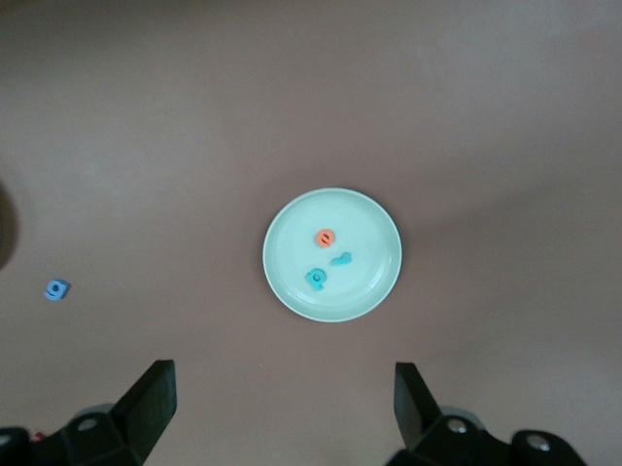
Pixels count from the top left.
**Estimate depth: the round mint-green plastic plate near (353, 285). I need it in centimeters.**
Roughly 56.8 centimeters from the viewpoint.

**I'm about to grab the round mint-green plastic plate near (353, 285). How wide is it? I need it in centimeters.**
Close to 19.7 centimeters.

